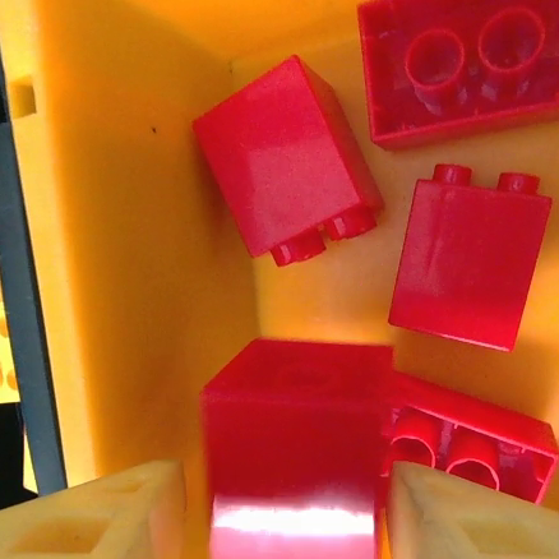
**Question:** Compute the x-y correction (gripper frame, no approach) needed to point the gripper at the blurred red lego @ (x=294, y=471).
**Answer:** right by 0.1 cm; up by 0.7 cm

**Question:** wrist view, fingers at the yellow-orange bin @ (x=114, y=255), up or down?
**Answer:** up

**Question:** Moving forward 1 cm along where it's aimed, does the hand stay short of the yellow-orange bin @ (x=114, y=255)? (Y/N)
**Answer:** Y

**Question:** Left of the end effector or right of it, where's the yellow-orange bin @ (x=114, y=255)?
**Answer:** left

